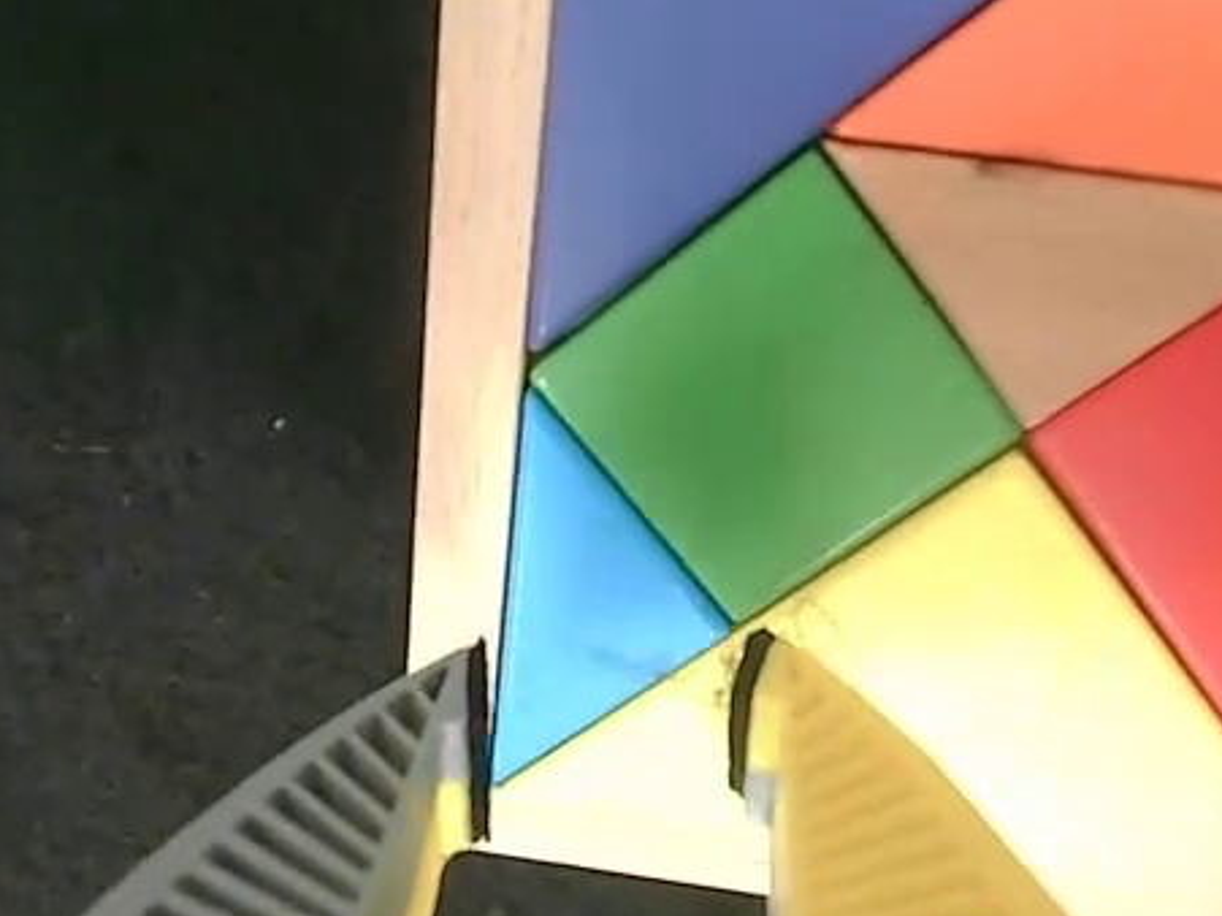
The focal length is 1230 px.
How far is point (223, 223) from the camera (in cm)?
13.3
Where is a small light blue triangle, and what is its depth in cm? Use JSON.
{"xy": [581, 584], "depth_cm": 13.6}
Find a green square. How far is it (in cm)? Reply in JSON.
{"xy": [776, 383], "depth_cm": 12.5}
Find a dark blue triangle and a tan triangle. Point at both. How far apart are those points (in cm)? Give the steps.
Dark blue triangle: at (768, 31), depth ≈ 11.3 cm
Tan triangle: at (1071, 277), depth ≈ 11.8 cm
Gap in the image plane ≈ 3.7 cm
Depth gap = 11.8 − 11.3 = 0.5 cm
Distance = √(gap in the image plane² + depth gap²) = √(3.7² + 0.5²) = 3.7 cm
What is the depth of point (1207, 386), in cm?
12.0
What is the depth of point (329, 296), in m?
0.134
